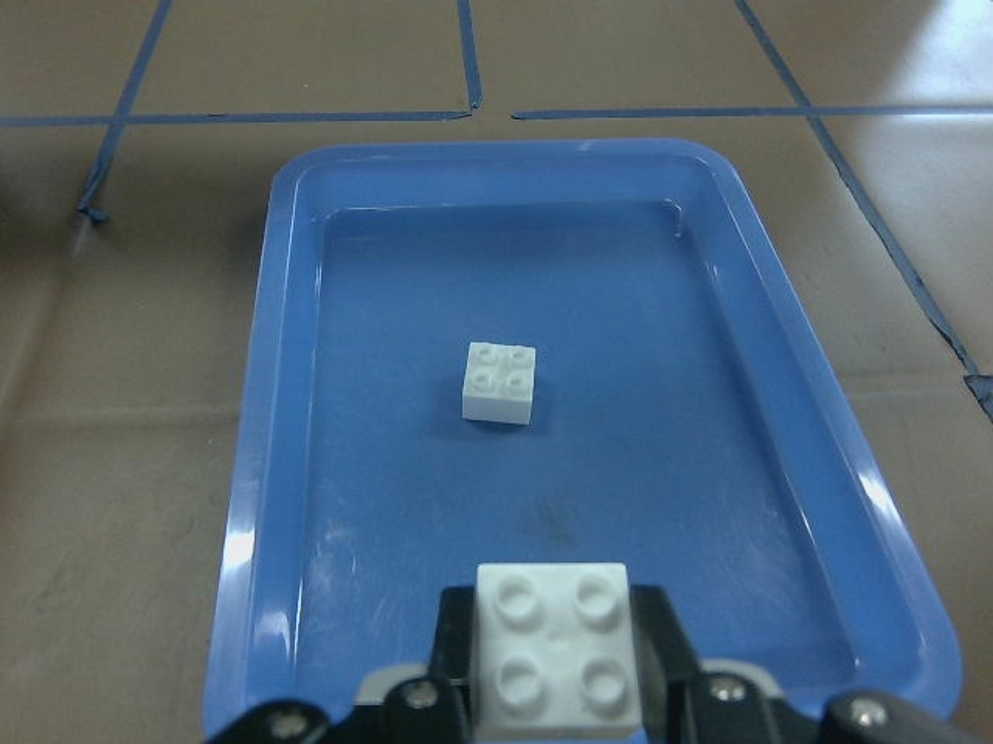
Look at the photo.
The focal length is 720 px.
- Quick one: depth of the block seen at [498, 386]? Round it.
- Approximately 33 cm.
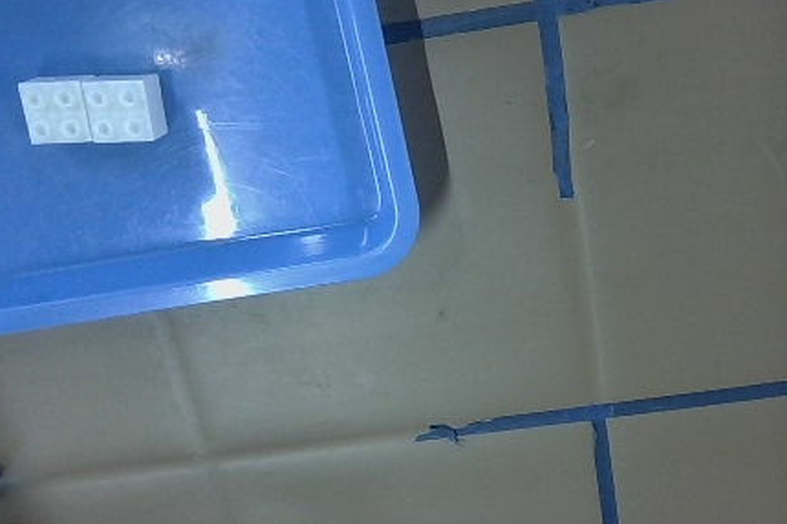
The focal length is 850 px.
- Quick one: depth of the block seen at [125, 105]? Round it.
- Approximately 44 cm.
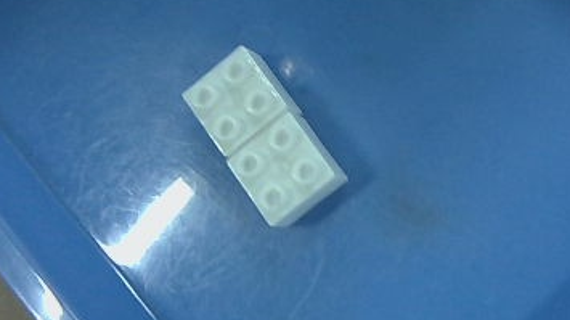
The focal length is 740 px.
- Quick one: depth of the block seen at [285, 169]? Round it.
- Approximately 28 cm.
